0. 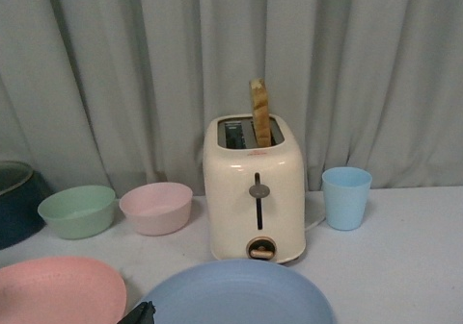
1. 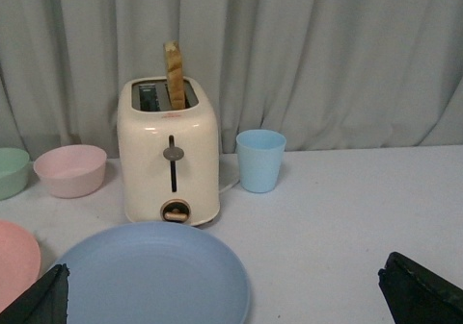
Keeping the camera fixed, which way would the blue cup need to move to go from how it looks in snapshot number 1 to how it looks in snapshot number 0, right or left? right
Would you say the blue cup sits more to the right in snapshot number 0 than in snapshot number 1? yes
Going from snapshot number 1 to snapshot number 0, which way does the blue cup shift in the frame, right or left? right
